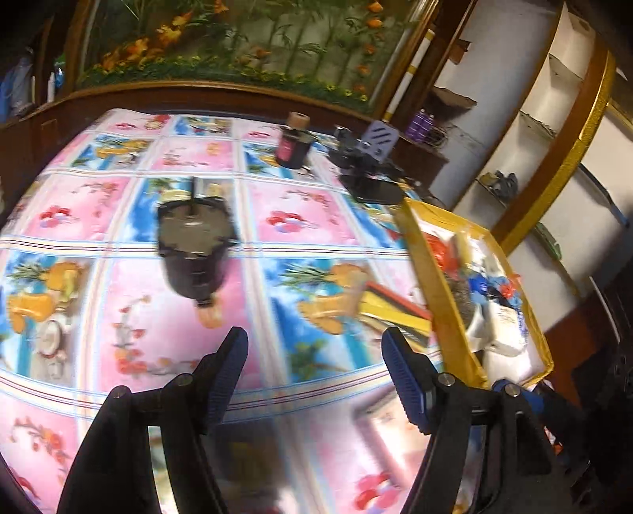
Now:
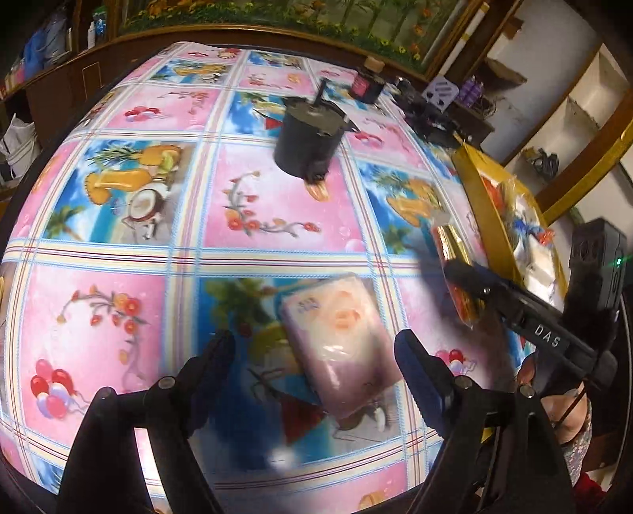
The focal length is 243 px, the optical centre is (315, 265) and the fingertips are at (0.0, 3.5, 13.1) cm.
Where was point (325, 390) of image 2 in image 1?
out of view
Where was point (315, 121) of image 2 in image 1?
[187, 239]
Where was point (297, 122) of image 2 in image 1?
[165, 246]
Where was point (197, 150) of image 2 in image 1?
[94, 270]
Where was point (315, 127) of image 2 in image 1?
[182, 251]
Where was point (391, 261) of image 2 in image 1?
[296, 392]
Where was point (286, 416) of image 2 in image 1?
out of view
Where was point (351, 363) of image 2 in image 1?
out of view
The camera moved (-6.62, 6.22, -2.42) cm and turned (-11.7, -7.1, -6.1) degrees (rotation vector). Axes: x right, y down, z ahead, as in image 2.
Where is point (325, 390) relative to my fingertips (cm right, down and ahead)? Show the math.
In image 1: out of view, so can't triangulate
Depth by eye ≈ 12.0 cm
Right of the camera ≈ 0.5 cm
Down from the camera ≈ 6.8 cm
Offset = (right, down, depth) - fingertips = (0.5, 6.8, 12.0) - (0.0, 3.5, 13.1) = (0.5, 3.3, -1.1) cm
Would the fingertips close on that exact spot? no
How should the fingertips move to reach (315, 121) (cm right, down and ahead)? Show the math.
In image 1: (187, 239)
Lens distortion: too large to triangulate
Depth by eye ≈ 18.2 cm
Right of the camera ≈ 0.1 cm
Down from the camera ≈ -12.4 cm
Offset = (right, down, depth) - fingertips = (0.1, -12.4, 18.2) - (0.0, 3.5, 13.1) = (0.1, -15.9, 5.1) cm
Would the fingertips close on that exact spot? no
